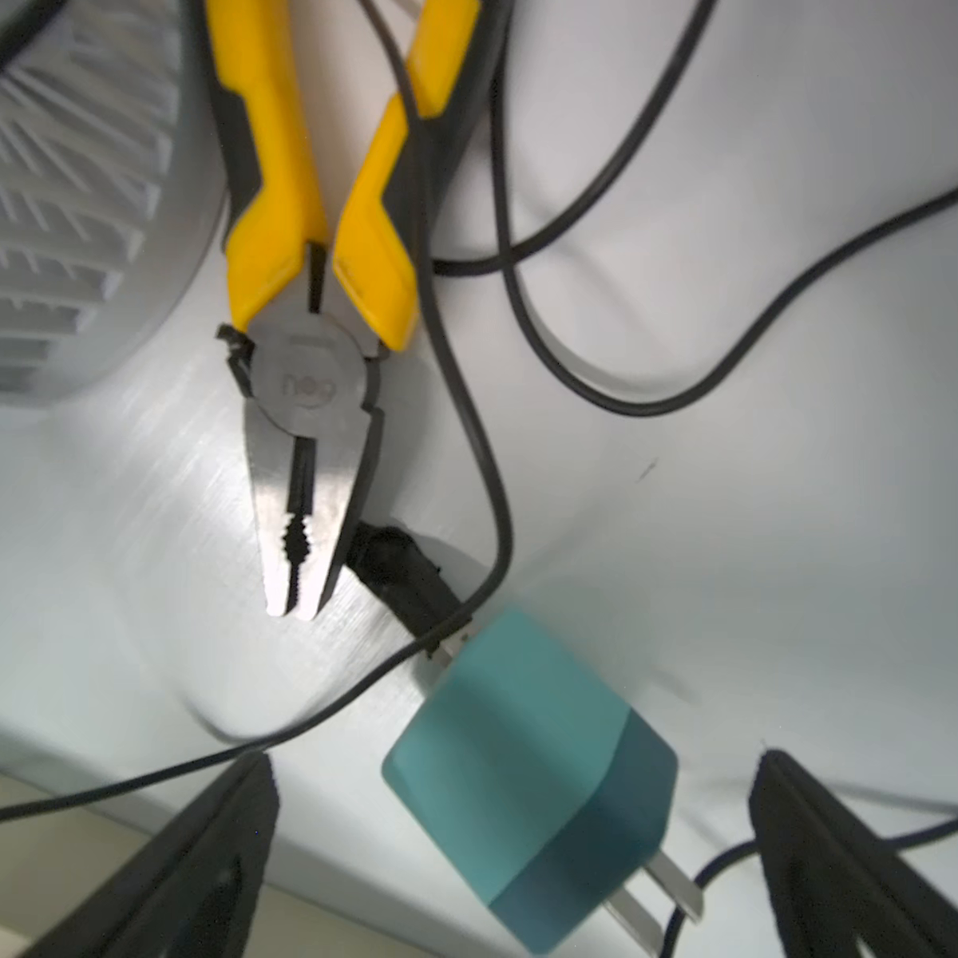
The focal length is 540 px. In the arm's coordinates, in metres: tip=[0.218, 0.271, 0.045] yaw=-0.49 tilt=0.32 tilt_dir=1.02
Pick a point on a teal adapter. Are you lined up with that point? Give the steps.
Teal adapter: pixel (533, 797)
Spot straight below the gripper: (513, 771)
Gap right in the picture ~ 0.004 m
Gap up in the picture ~ -0.003 m
Picture right, in the arm's axes = (cos(yaw), sin(yaw)) = (cos(-0.49), sin(-0.49)) = (0.882, -0.471)
Picture up, in the arm's axes = (-sin(yaw), cos(yaw)) = (0.471, 0.882)
Move = gap right * picture right + gap up * picture up = 0.004 * (0.882, -0.471) + (-0.003) * (0.471, 0.882) = (0.002, -0.005) m
New position = tip + move = (0.218, 0.271) + (0.002, -0.005) = (0.220, 0.266) m
Distance to move = sqrt(0.002**2 + (-0.005)**2) = 0.005 m
Lined up (within 0.02 m)? 0.005 < 0.02, so yes
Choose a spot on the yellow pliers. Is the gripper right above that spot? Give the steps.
Yellow pliers: pixel (303, 464)
Spot straight below the gripper: (513, 771)
Gap right in the picture ~ -0.040 m
Gap up in the picture ~ 0.050 m
Picture right, in the arm's axes = (cos(yaw), sin(yaw)) = (cos(-0.49), sin(-0.49)) = (0.882, -0.471)
Picture up, in the arm's axes = (-sin(yaw), cos(yaw)) = (0.471, 0.882)
Move = gap right * picture right + gap up * picture up = -0.040 * (0.882, -0.471) + 0.050 * (0.471, 0.882) = (-0.012, 0.063) m
New position = tip + move = (0.218, 0.271) + (-0.012, 0.063) = (0.206, 0.334) m
Distance to move = sqrt((-0.012)**2 + 0.063**2) = 0.064 m
Lined up (within 0.02 m)? 0.064 >= 0.02, so no
